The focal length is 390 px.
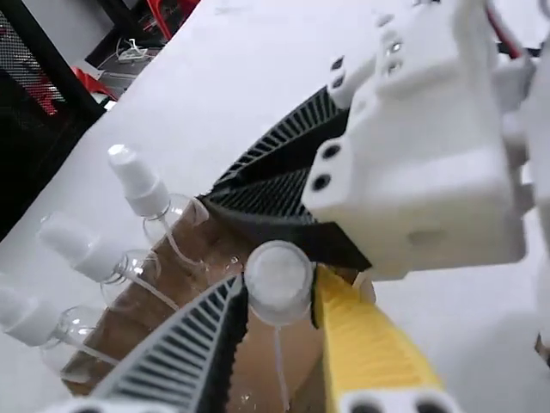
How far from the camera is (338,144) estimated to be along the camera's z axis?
10.6 cm

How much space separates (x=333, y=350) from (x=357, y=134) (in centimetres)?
5.4

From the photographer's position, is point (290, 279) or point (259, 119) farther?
point (259, 119)

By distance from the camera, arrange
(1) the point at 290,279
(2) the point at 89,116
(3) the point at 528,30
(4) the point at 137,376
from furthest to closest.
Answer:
(2) the point at 89,116 → (3) the point at 528,30 → (1) the point at 290,279 → (4) the point at 137,376

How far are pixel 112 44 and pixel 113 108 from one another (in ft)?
5.933

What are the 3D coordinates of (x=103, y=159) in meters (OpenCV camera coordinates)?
(-0.203, -0.057, 0.459)

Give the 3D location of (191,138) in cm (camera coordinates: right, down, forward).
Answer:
(-9.4, -7.8, 43.3)

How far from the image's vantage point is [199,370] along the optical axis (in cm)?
8.7

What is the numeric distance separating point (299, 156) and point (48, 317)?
0.563ft

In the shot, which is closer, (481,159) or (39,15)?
(481,159)

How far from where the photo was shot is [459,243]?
9.8 cm

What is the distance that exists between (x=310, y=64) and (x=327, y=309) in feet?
1.271

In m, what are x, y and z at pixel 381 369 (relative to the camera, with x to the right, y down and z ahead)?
(0.023, 0.035, 0.085)

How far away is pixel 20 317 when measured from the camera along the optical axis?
0.197 metres

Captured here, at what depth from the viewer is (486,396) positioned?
0.220 m

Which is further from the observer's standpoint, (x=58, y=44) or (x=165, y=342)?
(x=58, y=44)

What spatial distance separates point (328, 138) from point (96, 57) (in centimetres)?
224.7

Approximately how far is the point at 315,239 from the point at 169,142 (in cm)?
36.2

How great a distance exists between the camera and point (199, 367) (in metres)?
0.087

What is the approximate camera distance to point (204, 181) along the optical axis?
1.266 feet

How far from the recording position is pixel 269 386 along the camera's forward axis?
25.5cm

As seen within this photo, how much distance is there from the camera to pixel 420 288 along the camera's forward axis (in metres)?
0.265

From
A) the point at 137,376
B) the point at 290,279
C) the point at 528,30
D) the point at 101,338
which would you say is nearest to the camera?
the point at 137,376
